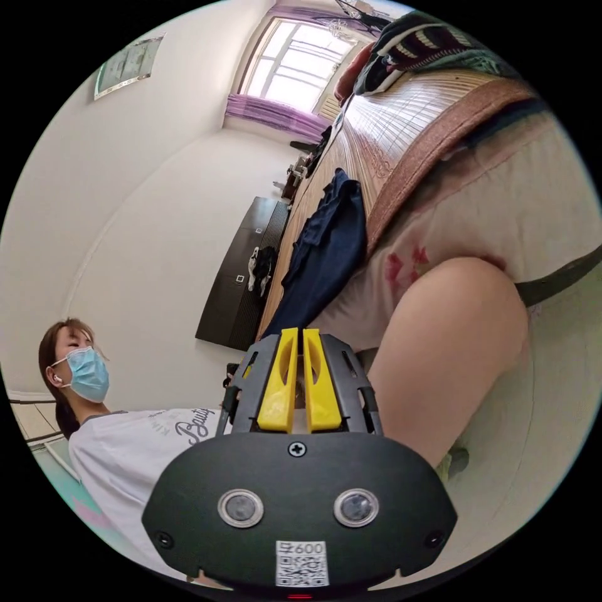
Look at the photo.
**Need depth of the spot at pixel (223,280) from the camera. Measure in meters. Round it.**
Roughly 2.12 m.

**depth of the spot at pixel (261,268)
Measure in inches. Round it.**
That's 68 in.

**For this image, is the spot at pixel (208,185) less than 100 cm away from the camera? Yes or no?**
No

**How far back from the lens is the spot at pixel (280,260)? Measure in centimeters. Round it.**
I'd say 153 cm.

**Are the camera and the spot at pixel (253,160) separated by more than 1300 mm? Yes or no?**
Yes

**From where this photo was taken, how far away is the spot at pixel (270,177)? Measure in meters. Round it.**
I'd say 3.01 m.

